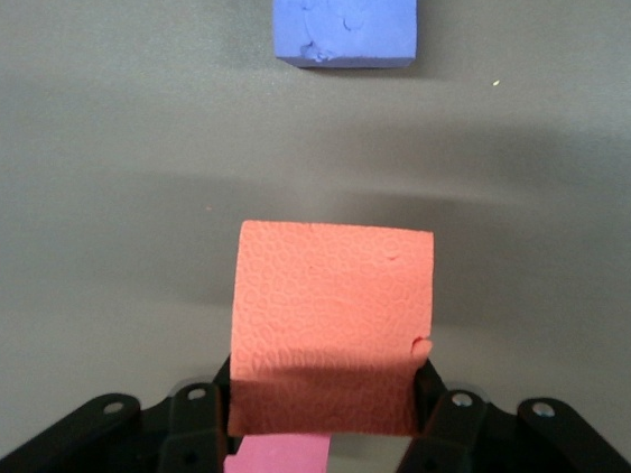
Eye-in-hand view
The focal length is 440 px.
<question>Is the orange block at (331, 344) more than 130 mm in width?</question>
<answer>No</answer>
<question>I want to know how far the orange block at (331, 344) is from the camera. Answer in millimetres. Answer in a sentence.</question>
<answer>The estimated depth of the orange block at (331, 344) from the camera is 122 mm.</answer>
